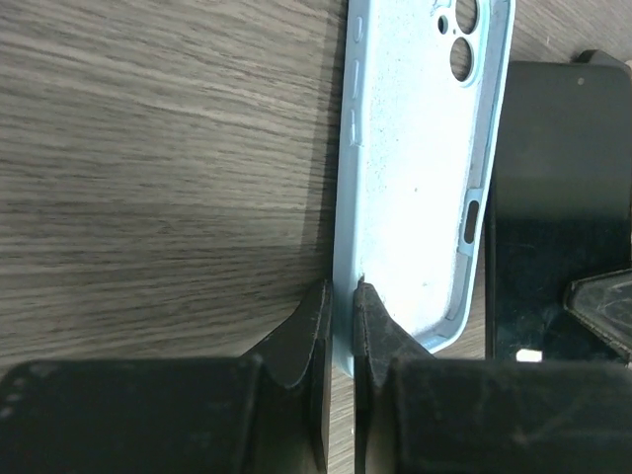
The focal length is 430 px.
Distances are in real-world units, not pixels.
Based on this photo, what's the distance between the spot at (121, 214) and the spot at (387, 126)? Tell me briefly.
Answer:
Just about 8.9 cm.
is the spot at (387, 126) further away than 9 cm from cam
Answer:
yes
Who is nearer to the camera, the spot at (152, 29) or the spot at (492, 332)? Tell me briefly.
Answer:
That's the spot at (152, 29).
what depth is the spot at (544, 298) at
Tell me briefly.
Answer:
Estimated at 18.7 cm.
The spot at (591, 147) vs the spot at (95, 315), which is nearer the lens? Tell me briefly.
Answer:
The spot at (95, 315).
